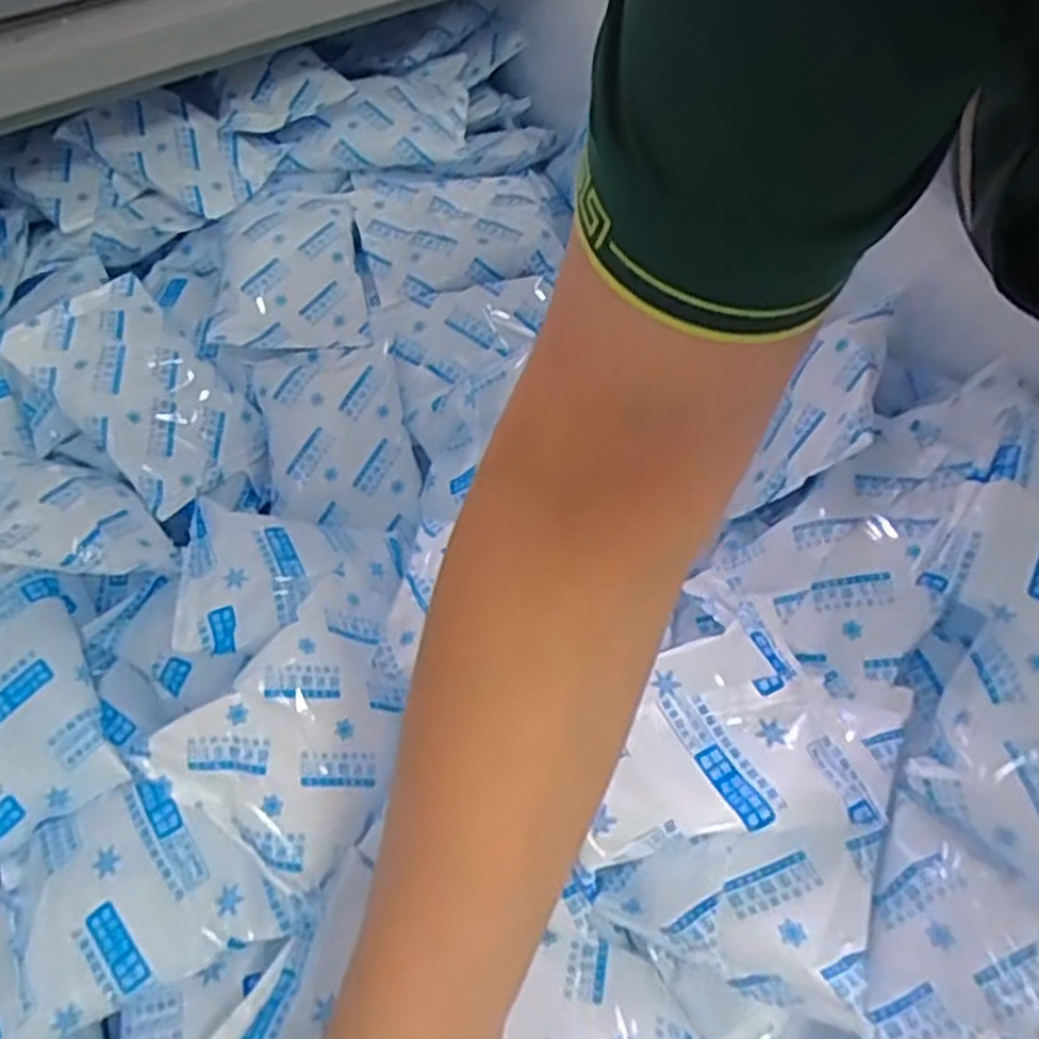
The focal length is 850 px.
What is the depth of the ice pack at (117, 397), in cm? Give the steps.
Opposite edges: (52, 306), (242, 504)
Physical span ≈ 17.5 cm
Span in the image = √((242 − 52)² + (504 − 306)²) = 274 px
Distance = focal length × physical span / span in the image = 850 × 17.5 / 274 = 54.3 cm
